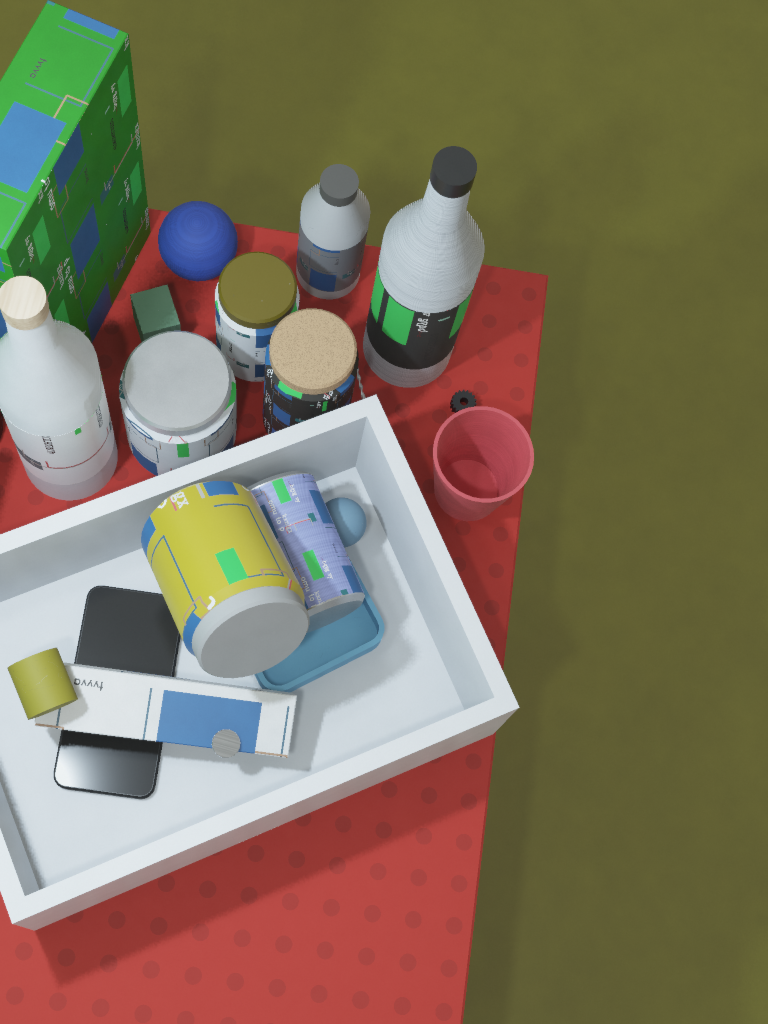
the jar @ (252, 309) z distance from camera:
1.18 m
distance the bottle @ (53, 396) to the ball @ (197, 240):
0.26 m
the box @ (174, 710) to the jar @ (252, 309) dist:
0.31 m
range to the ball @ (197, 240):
1.25 m
